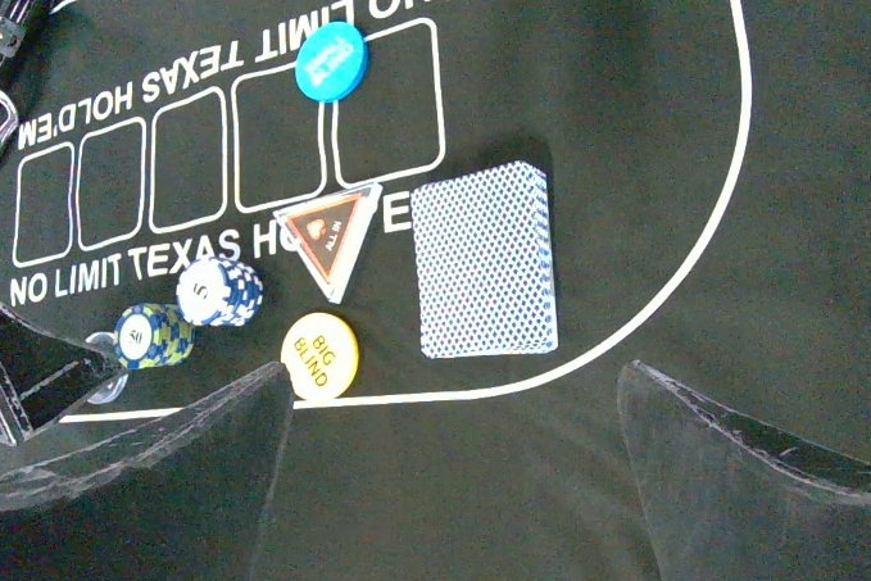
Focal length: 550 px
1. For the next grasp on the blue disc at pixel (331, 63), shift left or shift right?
left
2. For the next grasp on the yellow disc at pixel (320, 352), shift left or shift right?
left
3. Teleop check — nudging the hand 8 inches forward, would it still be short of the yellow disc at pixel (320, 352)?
no
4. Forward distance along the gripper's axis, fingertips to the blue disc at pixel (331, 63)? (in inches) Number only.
9.7
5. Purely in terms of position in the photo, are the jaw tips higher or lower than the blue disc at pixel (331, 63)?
lower
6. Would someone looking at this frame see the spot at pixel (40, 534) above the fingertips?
no
